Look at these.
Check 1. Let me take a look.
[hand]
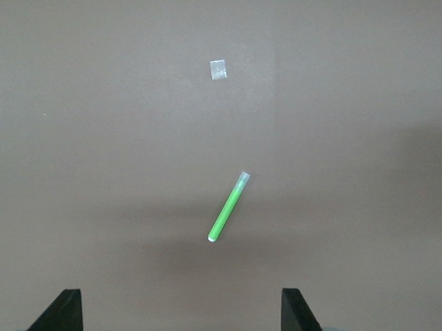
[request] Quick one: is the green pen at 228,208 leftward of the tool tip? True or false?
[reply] False.
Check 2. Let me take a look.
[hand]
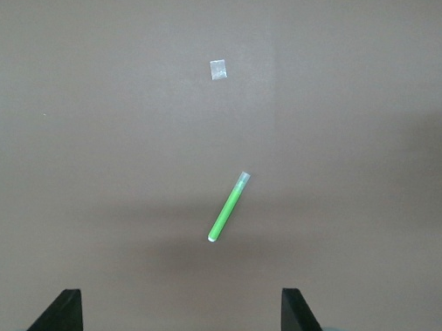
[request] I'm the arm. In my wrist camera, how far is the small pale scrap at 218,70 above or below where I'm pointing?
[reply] Up by 18.8 centimetres.
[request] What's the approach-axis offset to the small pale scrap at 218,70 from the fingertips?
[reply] 40.5 centimetres.
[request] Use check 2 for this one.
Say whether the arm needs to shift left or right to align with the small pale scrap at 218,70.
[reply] Right.
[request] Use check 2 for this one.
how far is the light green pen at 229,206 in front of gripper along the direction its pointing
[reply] 39.9 centimetres.
